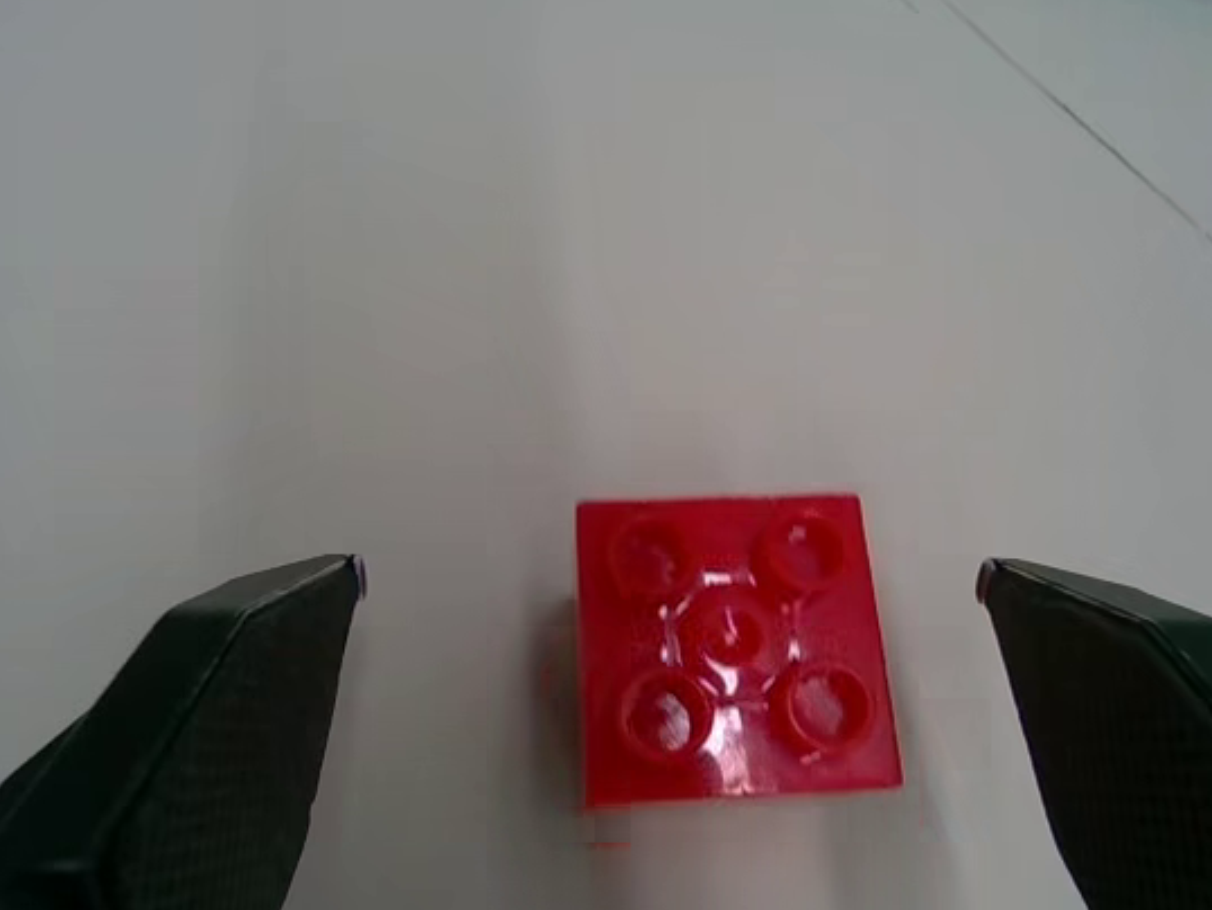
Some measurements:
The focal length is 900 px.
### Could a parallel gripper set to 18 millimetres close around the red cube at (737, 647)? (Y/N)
N.

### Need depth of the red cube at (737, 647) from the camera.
Around 3.8 inches.

